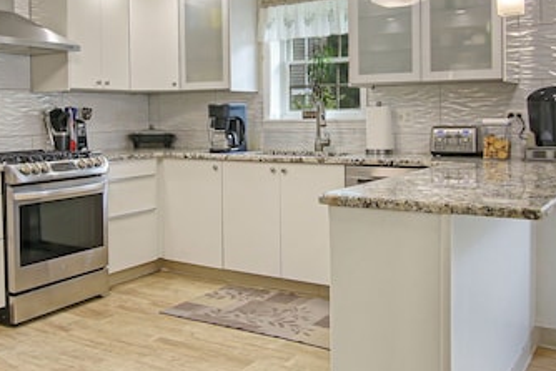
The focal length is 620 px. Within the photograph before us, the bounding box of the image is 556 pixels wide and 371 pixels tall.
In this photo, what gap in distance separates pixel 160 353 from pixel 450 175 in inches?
63.1

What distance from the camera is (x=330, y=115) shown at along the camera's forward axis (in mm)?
4612

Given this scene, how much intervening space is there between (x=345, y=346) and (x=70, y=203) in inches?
86.0

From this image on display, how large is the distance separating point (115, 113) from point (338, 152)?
5.89 feet

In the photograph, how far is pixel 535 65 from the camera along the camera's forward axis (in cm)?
370

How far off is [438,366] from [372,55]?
8.04 feet

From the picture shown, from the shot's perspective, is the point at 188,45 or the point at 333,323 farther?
the point at 188,45

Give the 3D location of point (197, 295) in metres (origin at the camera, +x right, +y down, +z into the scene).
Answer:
(-0.53, 0.70, 4.06)

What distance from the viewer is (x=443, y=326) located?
6.33 ft

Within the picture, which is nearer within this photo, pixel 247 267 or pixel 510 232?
pixel 510 232

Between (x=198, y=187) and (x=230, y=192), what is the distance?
10.3 inches

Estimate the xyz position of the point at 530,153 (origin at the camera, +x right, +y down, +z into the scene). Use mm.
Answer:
(1345, -181, 3494)

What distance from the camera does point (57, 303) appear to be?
3.63 meters

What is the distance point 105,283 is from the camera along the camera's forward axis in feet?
13.0

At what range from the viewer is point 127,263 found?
4.24 m

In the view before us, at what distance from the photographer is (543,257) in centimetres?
321

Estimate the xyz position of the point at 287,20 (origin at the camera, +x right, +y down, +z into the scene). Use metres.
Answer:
(0.07, -1.25, 4.64)

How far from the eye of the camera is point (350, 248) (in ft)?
6.72

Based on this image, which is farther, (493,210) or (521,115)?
(521,115)

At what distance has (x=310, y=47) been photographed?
15.4 ft

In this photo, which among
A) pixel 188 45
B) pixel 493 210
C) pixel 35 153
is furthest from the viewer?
pixel 188 45

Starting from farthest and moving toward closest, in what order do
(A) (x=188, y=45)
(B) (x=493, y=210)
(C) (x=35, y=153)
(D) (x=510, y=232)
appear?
(A) (x=188, y=45) → (C) (x=35, y=153) → (D) (x=510, y=232) → (B) (x=493, y=210)

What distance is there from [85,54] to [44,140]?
687mm
